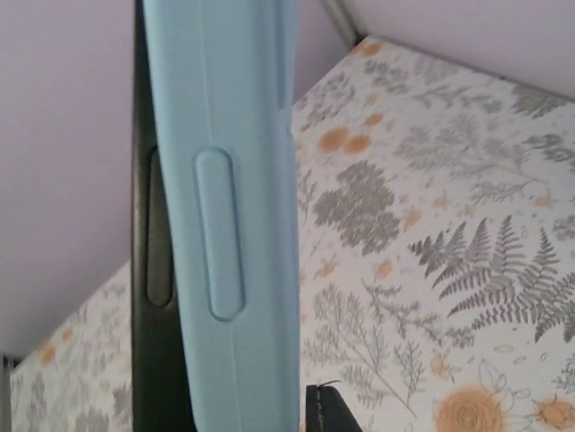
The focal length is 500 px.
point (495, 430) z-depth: 12.8 inches
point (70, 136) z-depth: 25.3 inches
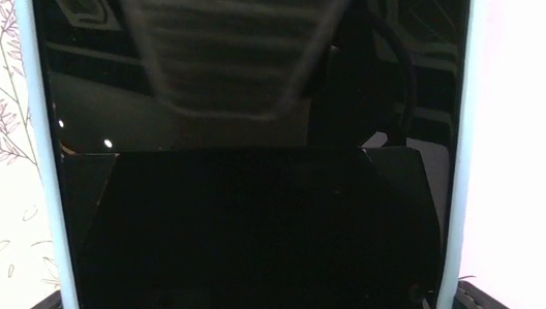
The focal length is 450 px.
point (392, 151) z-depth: 3.4 inches
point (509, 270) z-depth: 14.5 inches
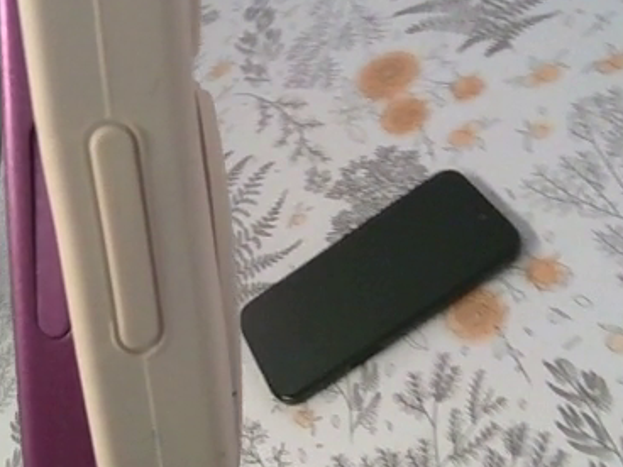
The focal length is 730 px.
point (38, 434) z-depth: 2.4 inches
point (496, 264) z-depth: 14.6 inches
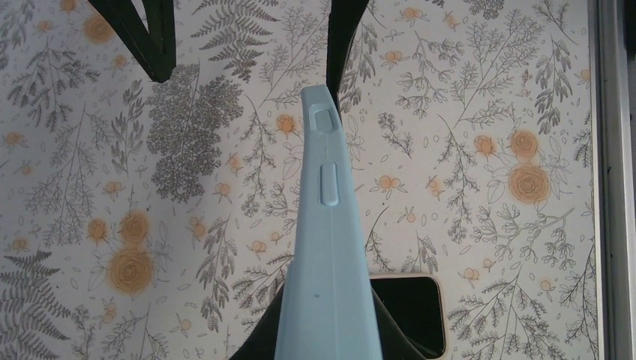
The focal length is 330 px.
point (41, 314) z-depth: 12.3 inches
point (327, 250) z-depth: 2.5 inches
